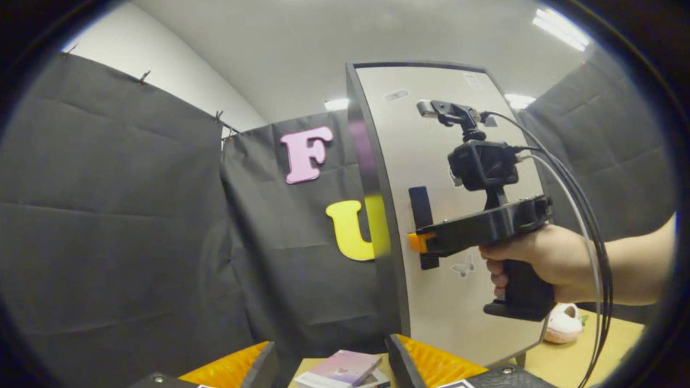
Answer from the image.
Query: Depth reading at the spot at (154, 166)? Tell me briefly.
Result: The scene depth at the spot at (154, 166) is 691 mm.
Query: Depth reading at the handle at (420, 217)? Tell me briefly.
Result: The scene depth at the handle at (420, 217) is 360 mm.
Query: Depth reading at the spot at (140, 304)? Tell me briefly.
Result: The scene depth at the spot at (140, 304) is 439 mm.
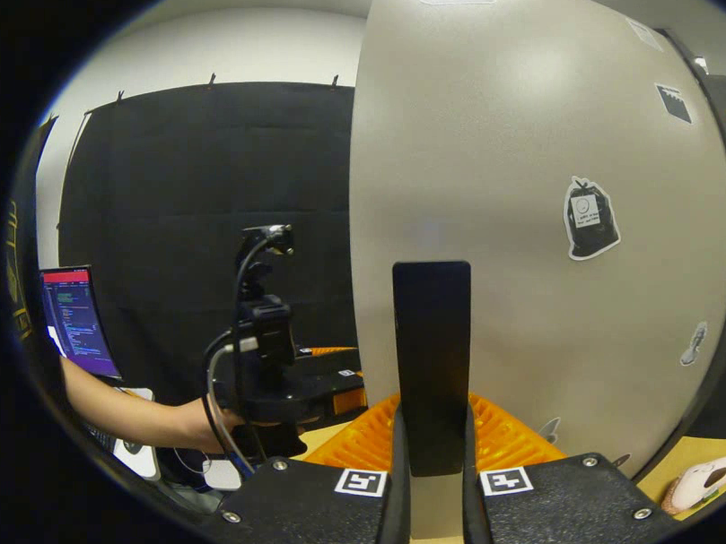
Query: Depth reading at the door handle at (432, 358)? Use a full sentence.
Result: The scene depth at the door handle at (432, 358) is 109 mm.
Query: Depth reading at the spot at (494, 412)? Tell me briefly.
Result: The scene depth at the spot at (494, 412) is 105 mm.
Query: Depth reading at the spot at (456, 113)? Tell me briefly.
Result: The scene depth at the spot at (456, 113) is 131 mm.
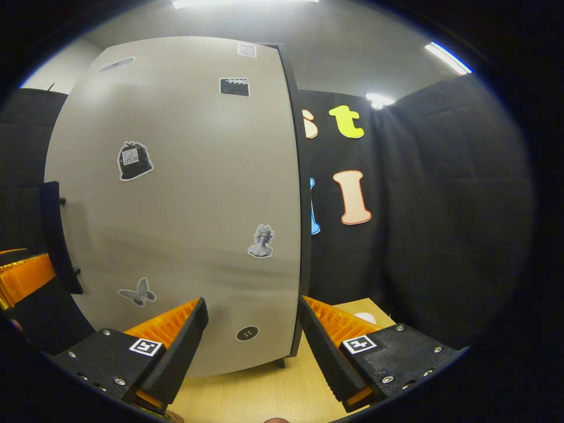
Query: Depth reading at the spot at (371, 108)? Tell me briefly.
Result: The scene depth at the spot at (371, 108) is 998 mm.
Query: Depth reading at the spot at (362, 336)? Tell me briefly.
Result: The scene depth at the spot at (362, 336) is 69 mm.
Query: Depth reading at the spot at (399, 184)? Tell me briefly.
Result: The scene depth at the spot at (399, 184) is 863 mm.
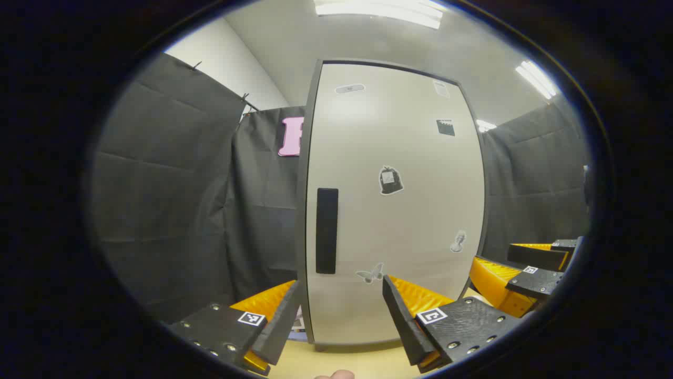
Query: Depth reading at the tall pale cabinet door at (394, 210)? Use a full sentence.
Result: The scene depth at the tall pale cabinet door at (394, 210) is 264 mm.
Query: Depth reading at the spot at (390, 86)? Tell me briefly.
Result: The scene depth at the spot at (390, 86) is 278 mm.
Query: Depth reading at the spot at (365, 257)? Tell me briefly.
Result: The scene depth at the spot at (365, 257) is 263 mm.
